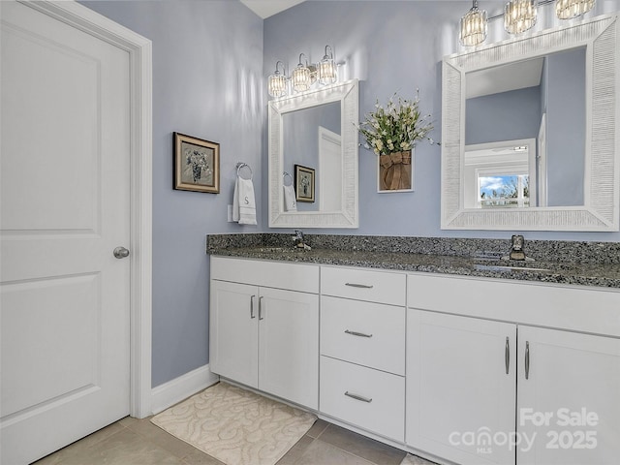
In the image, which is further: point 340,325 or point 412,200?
point 412,200

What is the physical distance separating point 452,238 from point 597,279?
32.2 inches

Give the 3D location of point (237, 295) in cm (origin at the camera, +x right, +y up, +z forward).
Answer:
(-45, -40, 207)

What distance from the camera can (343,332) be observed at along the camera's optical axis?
1668 mm

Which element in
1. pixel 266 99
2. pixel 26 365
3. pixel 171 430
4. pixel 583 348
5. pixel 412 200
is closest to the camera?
pixel 583 348

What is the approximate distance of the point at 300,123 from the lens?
250 centimetres

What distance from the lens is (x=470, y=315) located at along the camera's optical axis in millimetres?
1353

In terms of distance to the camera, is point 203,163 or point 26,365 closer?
point 26,365

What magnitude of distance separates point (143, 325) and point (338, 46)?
2.21m

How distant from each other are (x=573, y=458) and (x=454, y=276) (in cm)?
75

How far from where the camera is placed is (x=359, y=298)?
1616mm

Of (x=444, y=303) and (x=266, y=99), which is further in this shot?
(x=266, y=99)

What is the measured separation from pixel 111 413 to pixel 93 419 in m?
0.09

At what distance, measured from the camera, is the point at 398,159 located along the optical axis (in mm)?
2055

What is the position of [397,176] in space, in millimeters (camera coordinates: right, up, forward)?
(554, 352, 2076)

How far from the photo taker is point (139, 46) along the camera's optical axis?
1.80 meters

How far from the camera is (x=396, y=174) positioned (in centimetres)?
208

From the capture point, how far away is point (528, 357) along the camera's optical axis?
4.08ft

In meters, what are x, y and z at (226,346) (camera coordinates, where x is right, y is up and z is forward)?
(-0.55, -0.74, 2.14)

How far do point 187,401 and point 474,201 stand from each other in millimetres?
2085

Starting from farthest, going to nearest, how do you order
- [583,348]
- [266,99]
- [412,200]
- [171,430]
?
[266,99]
[412,200]
[171,430]
[583,348]

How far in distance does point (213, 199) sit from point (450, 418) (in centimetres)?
184

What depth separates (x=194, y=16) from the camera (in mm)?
2102
